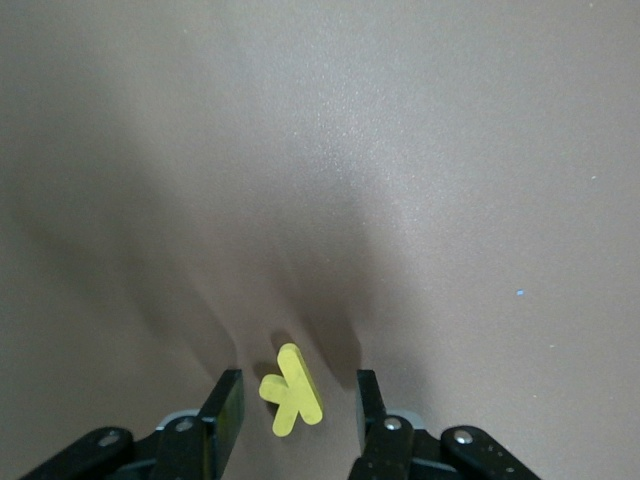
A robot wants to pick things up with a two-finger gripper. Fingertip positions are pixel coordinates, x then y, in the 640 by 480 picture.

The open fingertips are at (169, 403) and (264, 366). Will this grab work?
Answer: No

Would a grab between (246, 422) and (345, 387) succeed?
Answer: Yes

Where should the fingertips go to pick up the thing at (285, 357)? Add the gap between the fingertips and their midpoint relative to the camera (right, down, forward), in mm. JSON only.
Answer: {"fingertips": [[240, 404], [337, 369]], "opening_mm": 43, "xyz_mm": [-14, 59, 160]}

